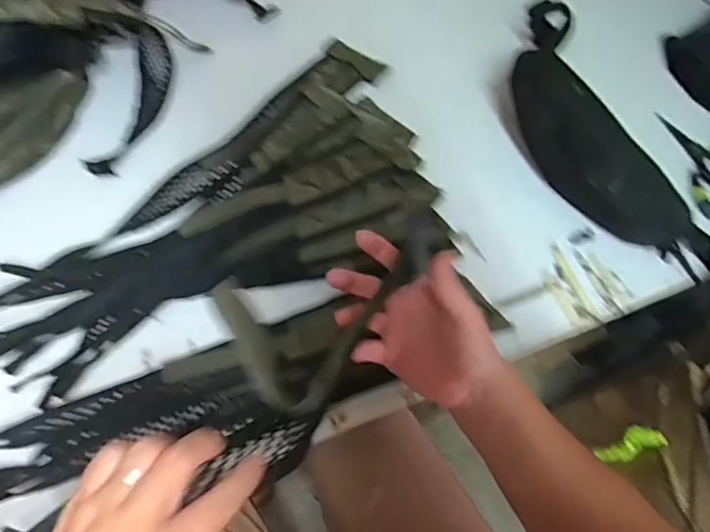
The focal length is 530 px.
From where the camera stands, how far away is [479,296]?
0.560 meters

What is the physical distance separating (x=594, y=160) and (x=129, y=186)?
0.533m

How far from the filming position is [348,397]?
20.40 inches

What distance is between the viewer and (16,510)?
464mm

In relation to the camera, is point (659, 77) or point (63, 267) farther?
point (659, 77)

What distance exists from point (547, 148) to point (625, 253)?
14.8 cm

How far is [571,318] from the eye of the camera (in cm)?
56.9

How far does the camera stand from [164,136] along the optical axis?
2.155ft

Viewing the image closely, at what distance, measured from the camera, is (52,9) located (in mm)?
548

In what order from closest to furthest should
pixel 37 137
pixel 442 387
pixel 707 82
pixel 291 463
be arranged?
1. pixel 291 463
2. pixel 442 387
3. pixel 37 137
4. pixel 707 82

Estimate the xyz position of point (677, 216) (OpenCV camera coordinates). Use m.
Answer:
(0.369, -0.056, 0.603)

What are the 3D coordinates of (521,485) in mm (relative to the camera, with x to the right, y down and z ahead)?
(131, 173, 418)

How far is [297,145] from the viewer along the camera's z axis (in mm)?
626

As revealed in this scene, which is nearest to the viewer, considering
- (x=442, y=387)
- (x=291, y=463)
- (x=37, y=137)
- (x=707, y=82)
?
(x=291, y=463)

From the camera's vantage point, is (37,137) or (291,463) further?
(37,137)

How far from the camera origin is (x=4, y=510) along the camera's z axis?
18.26 inches

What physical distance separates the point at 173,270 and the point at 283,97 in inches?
9.92

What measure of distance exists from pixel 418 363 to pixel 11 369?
38.7 centimetres

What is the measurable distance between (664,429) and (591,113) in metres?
0.474

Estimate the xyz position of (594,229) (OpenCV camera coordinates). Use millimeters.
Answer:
(273, -42, 600)

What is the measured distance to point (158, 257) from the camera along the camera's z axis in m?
0.555

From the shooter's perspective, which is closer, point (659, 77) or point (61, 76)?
point (61, 76)

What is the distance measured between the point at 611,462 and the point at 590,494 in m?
0.530
